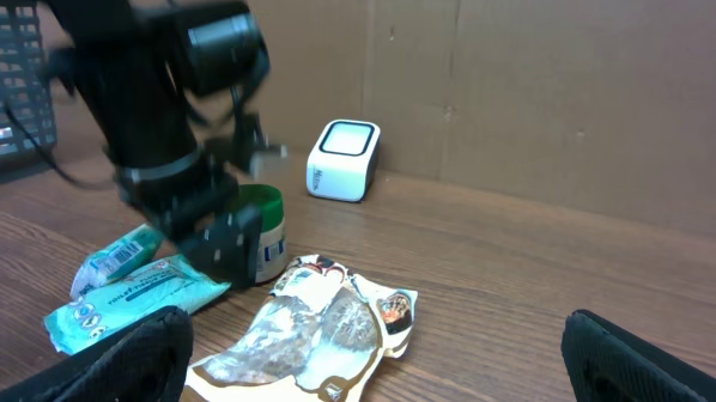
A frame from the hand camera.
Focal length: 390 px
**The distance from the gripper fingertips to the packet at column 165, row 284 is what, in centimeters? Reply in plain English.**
Measured at the fingertips, my distance to the packet at column 165, row 284 is 31.8 cm.

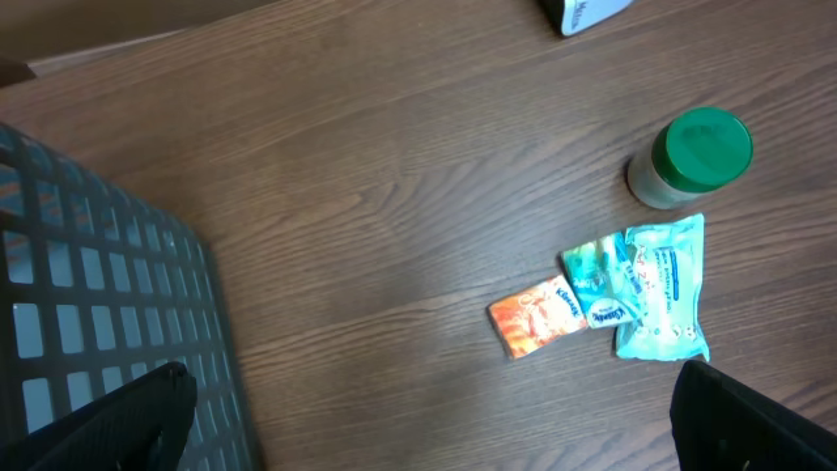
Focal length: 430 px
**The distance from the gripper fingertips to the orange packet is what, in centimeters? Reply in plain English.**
Measured at the fingertips, my distance to the orange packet is 30.0 cm.

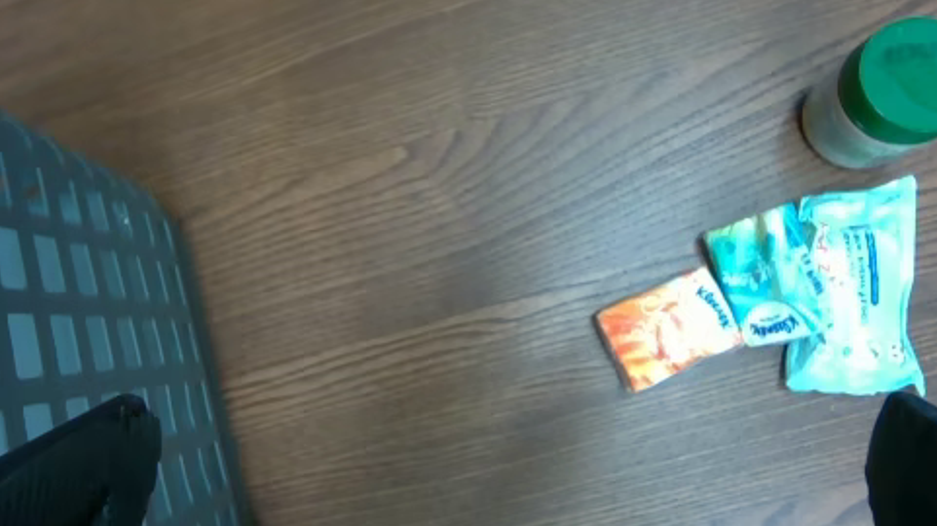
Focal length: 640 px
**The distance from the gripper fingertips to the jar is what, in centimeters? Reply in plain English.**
Measured at the fingertips, my distance to the jar is 33.7 cm.

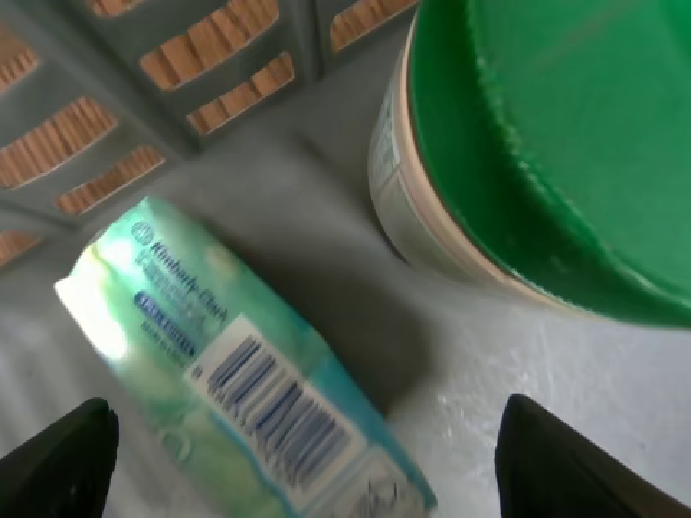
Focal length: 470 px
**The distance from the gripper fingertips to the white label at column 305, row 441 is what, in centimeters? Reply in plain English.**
Measured at the fingertips, my distance to the white label at column 305, row 441 is 1.4 cm.

